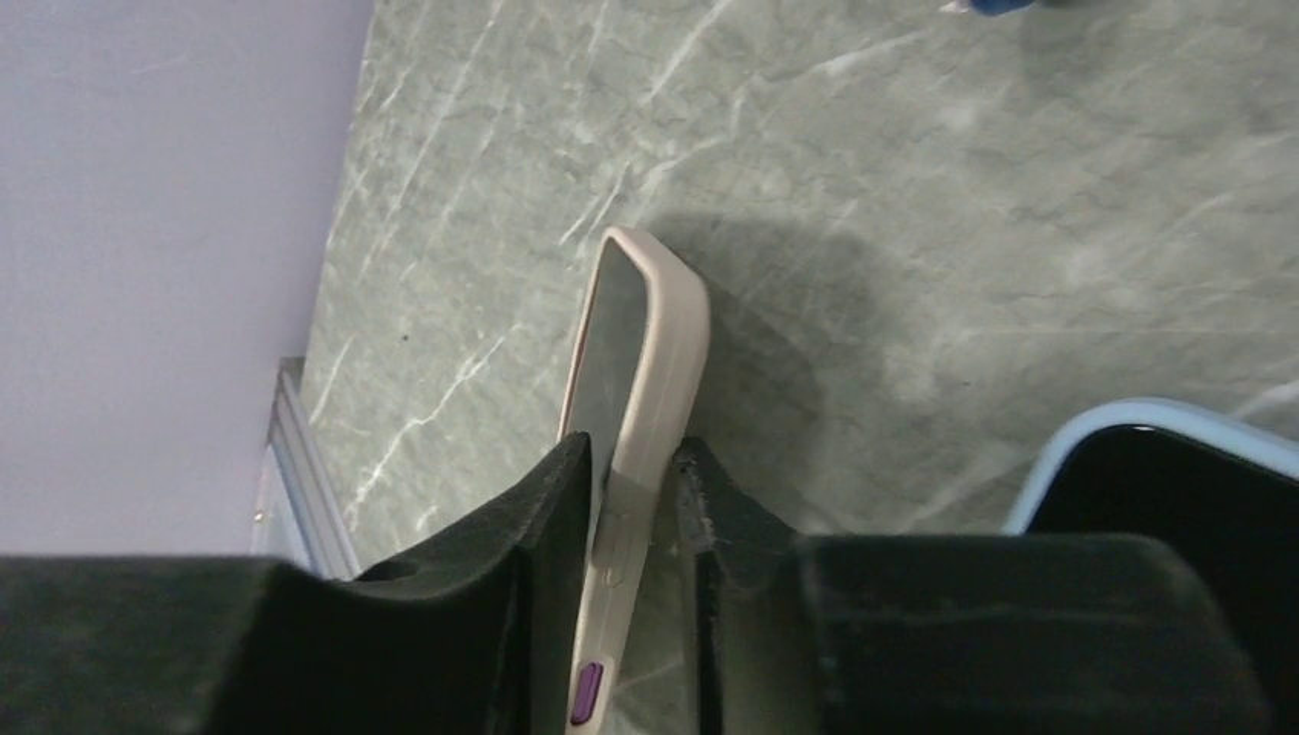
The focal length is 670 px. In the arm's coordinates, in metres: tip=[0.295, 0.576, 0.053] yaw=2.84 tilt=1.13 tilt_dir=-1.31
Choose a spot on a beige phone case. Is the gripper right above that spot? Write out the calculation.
Beige phone case: at (674, 351)
Where the gripper would land: (635, 447)
Gap right in the picture ≈ 0.018 m
Gap up in the picture ≈ 0.021 m
Picture right, in the arm's axes = (cos(yaw), sin(yaw)) = (cos(2.84), sin(2.84)) = (-0.955, 0.297)
Picture up, in the arm's axes = (-sin(yaw), cos(yaw)) = (-0.297, -0.955)
Move = gap right * picture right + gap up * picture up = 0.018 * (-0.955, 0.297) + 0.021 * (-0.297, -0.955) = (-0.023, -0.015) m
New position = tip + move = (0.295, 0.576) + (-0.023, -0.015) = (0.272, 0.561) m
Distance to move = sqrt((-0.023)^2 + (-0.015)^2) = 0.027 m
Lined up (within 0.02 m)? 0.027 >= 0.02, so no
